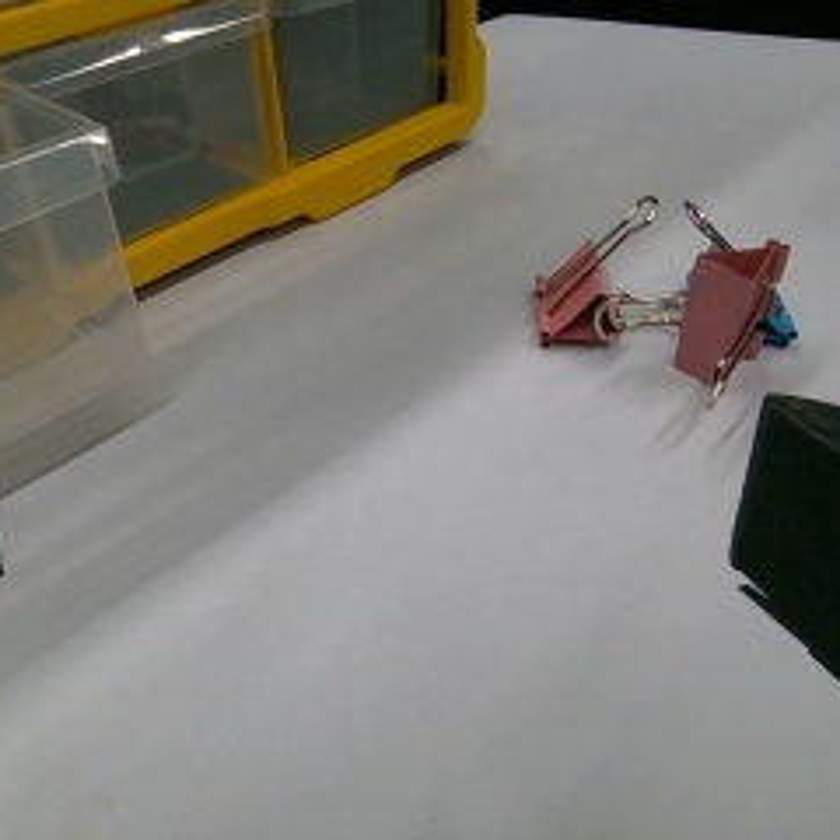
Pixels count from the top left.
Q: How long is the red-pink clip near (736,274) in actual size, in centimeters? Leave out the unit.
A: 4.3
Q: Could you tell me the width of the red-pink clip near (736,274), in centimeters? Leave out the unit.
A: 2.3
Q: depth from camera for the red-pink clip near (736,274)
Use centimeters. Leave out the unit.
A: 23.3
